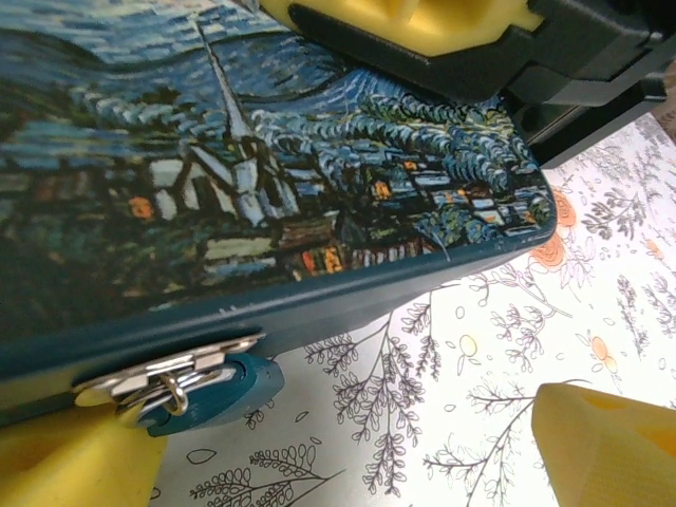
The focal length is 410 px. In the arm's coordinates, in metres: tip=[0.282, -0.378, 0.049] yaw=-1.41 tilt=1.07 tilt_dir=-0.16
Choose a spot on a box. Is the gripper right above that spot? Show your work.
Box: pixel (264, 190)
Going straight down, the gripper lands at: (293, 423)
Gap right in the image ≈ -0.037 m
Gap up in the image ≈ 0.017 m
Image right, in the arm's axes = (cos(yaw), sin(yaw)) = (cos(-1.41), sin(-1.41)) = (0.160, -0.987)
Image up, in the arm's axes = (-sin(yaw), cos(yaw)) = (0.987, 0.160)
Move = gap right × image right + gap up × image up = -0.037 × (0.160, -0.987) + 0.017 × (0.987, 0.160) = (0.011, 0.039) m
New position = tip + move = (0.282, -0.378) + (0.011, 0.039) = (0.293, -0.339) m
Length of the move = √(0.011² + 0.039²) = 0.041 m
Lined up (within 0.02 m)? 0.041 ≥ 0.02, so no
